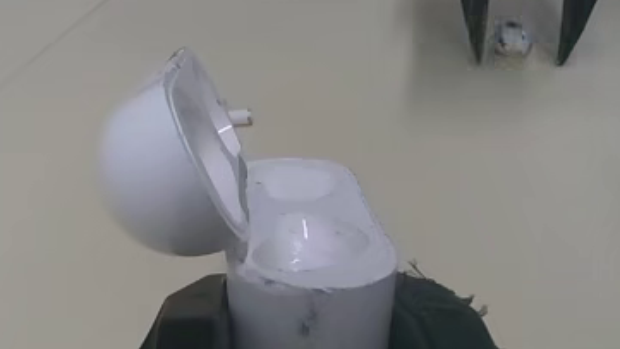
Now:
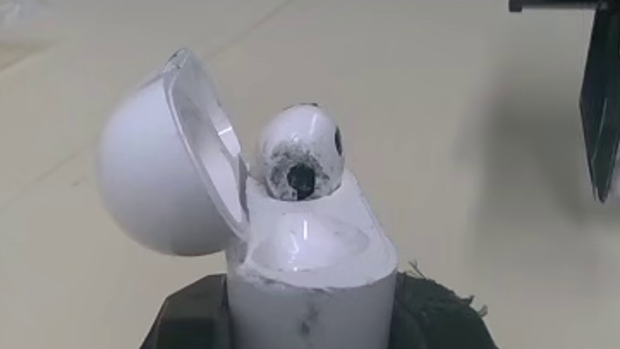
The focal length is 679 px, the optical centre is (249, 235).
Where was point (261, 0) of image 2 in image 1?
out of view
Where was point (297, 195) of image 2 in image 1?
moved
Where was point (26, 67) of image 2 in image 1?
out of view
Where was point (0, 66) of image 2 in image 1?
out of view
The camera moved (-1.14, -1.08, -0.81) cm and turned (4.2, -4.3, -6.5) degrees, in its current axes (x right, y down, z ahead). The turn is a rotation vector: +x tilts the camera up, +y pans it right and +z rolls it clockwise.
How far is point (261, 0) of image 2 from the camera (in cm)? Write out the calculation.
Match in image 1: out of view, so can't triangulate
Depth ≈ 59.8 cm
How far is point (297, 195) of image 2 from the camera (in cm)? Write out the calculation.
Match in image 1: it moved, so can't triangulate
Depth ≈ 7.9 cm
